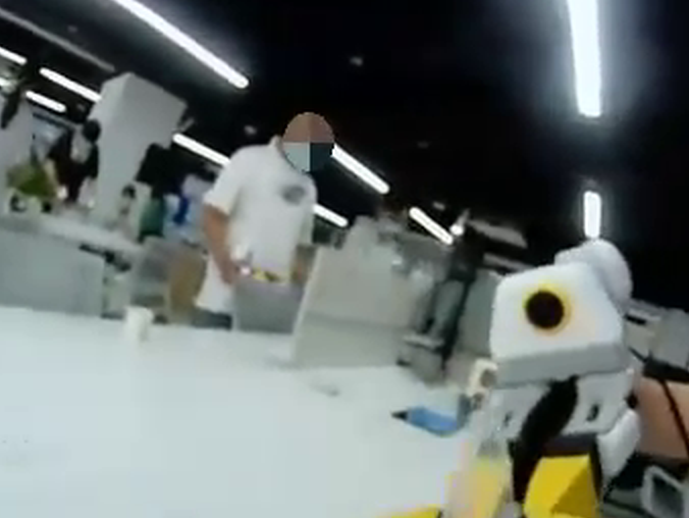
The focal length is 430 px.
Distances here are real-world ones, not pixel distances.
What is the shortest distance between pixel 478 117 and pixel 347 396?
126.06 inches

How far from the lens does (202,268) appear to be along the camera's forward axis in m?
3.295

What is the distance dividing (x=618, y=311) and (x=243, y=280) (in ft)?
4.986

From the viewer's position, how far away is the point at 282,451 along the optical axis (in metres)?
0.683

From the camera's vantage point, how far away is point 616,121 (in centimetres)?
275.3

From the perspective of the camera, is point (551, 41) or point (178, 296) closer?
point (551, 41)

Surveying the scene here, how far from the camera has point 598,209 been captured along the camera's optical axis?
4.045 meters

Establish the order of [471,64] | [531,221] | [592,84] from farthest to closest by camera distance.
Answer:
[531,221], [471,64], [592,84]

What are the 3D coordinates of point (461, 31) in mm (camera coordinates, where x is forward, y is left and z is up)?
(2728, -706, 1647)

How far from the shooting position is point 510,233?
5370 millimetres

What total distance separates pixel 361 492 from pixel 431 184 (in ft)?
16.522

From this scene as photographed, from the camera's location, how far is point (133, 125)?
16.088 ft

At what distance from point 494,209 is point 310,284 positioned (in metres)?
4.488

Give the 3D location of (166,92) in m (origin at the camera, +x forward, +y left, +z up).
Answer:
(5.104, 2.470, 2.187)

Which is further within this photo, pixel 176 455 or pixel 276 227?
pixel 276 227

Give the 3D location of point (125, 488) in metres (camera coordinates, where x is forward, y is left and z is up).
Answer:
(0.427, 0.289, -0.250)

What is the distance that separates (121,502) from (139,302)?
8.548 feet

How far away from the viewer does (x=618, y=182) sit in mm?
3466

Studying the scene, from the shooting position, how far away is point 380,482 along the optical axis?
0.664m

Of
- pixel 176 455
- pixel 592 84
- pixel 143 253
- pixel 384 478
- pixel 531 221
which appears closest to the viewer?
pixel 176 455

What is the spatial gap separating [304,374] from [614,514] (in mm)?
2301

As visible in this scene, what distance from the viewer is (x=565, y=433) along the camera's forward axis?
0.156 metres

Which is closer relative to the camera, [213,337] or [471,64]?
[213,337]
